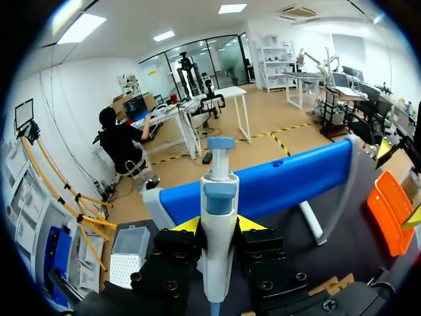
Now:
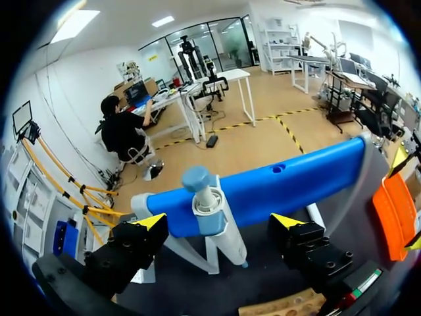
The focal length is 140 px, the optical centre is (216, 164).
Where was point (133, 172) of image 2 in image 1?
[128, 186]
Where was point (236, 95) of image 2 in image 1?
[232, 112]
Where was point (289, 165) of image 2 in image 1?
[286, 161]
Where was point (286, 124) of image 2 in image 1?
[281, 140]
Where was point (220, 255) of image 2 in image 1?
hidden
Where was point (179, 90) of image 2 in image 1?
[178, 106]
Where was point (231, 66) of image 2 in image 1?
[227, 84]
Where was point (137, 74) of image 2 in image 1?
[136, 88]
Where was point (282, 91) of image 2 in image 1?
[277, 108]
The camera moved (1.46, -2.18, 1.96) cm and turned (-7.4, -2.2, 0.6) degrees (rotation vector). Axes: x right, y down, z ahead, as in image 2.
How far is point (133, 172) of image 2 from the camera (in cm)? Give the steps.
Same point in image 1: (128, 186)
Lens distortion: too large to triangulate
Depth by eye: about 192.9 cm
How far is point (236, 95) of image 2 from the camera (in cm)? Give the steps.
Same point in image 1: (232, 112)
Lens distortion: too large to triangulate
Depth by eye: about 268.3 cm
